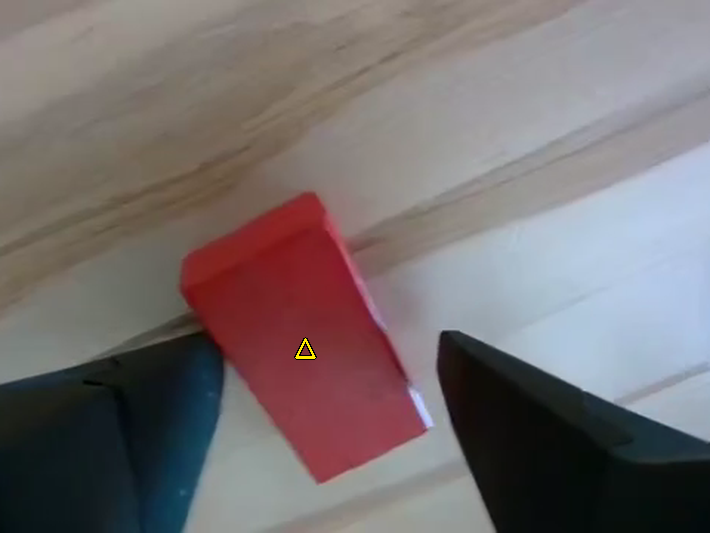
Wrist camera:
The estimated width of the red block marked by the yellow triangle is 0.030 m.
